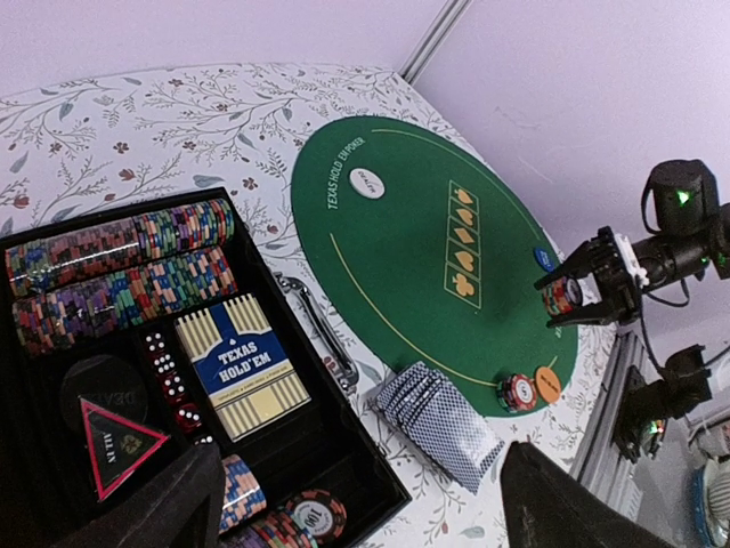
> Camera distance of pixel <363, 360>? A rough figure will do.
Estimated at 33 centimeters.
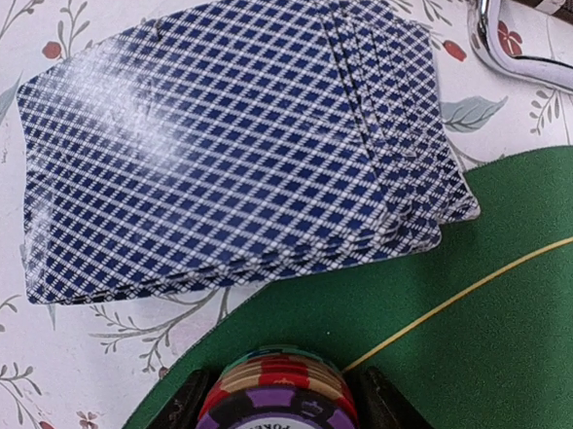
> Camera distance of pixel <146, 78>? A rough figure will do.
Estimated at 7 centimeters.
